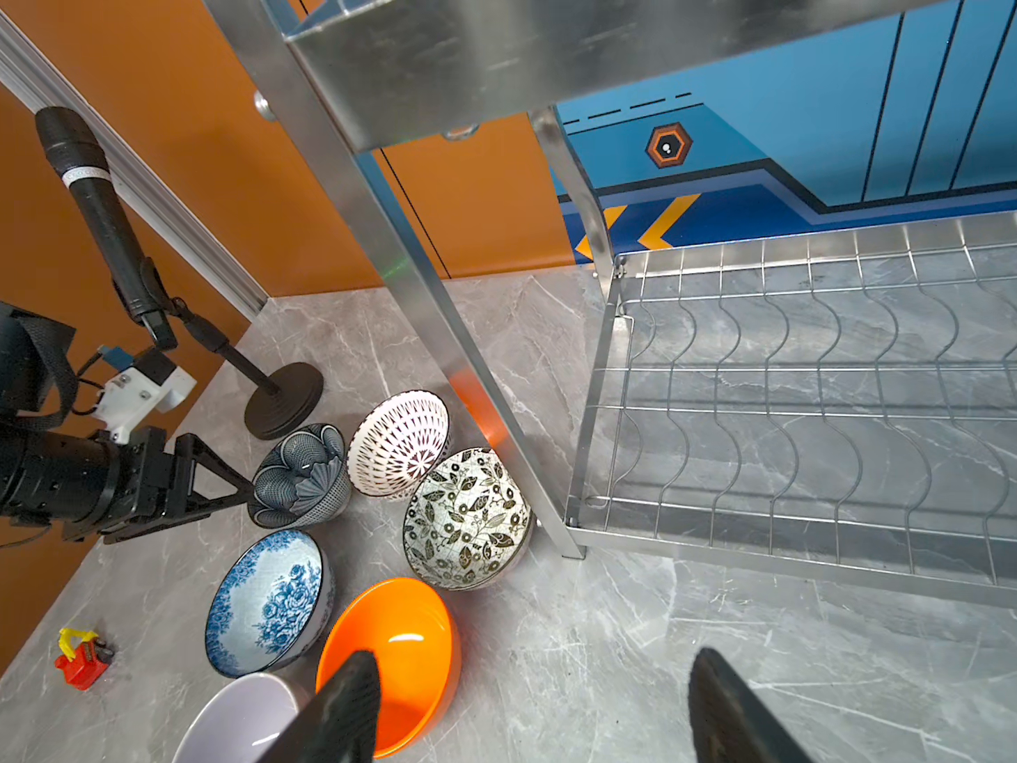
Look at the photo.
[INFO] depth reading for the dish rack at (917, 407): 14.6 in
[INFO] object length the small red toy: 2.3 in
[INFO] distance the orange bowl at (397, 622) to the small red toy at (82, 663): 14.9 in
[INFO] nearer of the small red toy and the orange bowl at (397, 622): the orange bowl
